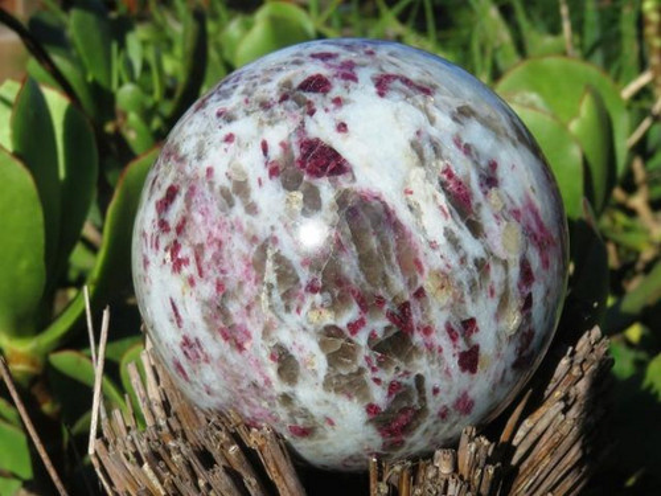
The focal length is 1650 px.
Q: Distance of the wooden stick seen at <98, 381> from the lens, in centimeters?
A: 24.9 cm
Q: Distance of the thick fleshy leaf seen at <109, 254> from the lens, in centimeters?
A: 28.6 cm
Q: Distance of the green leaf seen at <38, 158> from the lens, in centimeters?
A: 28.9 cm
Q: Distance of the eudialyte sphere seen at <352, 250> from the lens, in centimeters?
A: 22.5 cm
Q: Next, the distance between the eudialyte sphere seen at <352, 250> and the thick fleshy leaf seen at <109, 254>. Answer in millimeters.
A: 73 mm
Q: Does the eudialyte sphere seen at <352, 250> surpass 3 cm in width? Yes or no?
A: Yes
